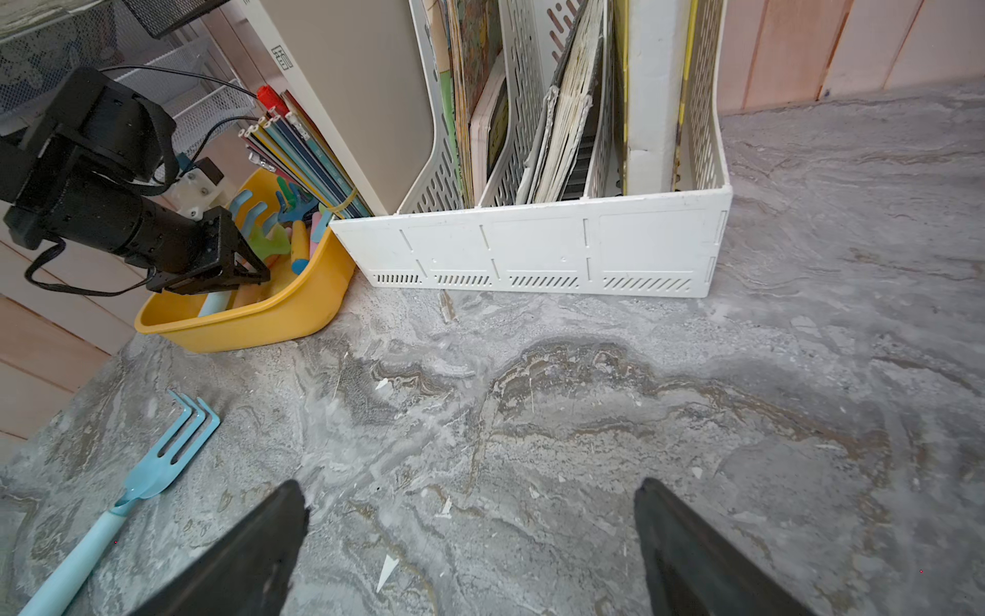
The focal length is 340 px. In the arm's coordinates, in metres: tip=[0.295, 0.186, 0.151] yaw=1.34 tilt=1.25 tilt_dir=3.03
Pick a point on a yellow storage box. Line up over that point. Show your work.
Yellow storage box: pixel (255, 324)
Spot straight below the gripper: (558, 581)
Offset right in the image ≈ -0.275 m
Offset up in the image ≈ 0.205 m
Image right, in the arm's axes = (cos(yaw), sin(yaw)) = (cos(1.34), sin(1.34)) = (0.229, 0.973)
Image up, in the arm's axes = (-sin(yaw), cos(yaw)) = (-0.973, 0.229)
Move = offset right × image right + offset up × image up = -0.275 × (0.229, 0.973) + 0.205 × (-0.973, 0.229) = (-0.262, -0.221) m
Target = tip + move = (0.295, 0.186) + (-0.262, -0.221) = (0.033, -0.035) m
Distance to move = √((-0.262)² + (-0.221)²) = 0.343 m
Lined up to begin with (within 0.02 m)? 0.343 ≥ 0.02, so no
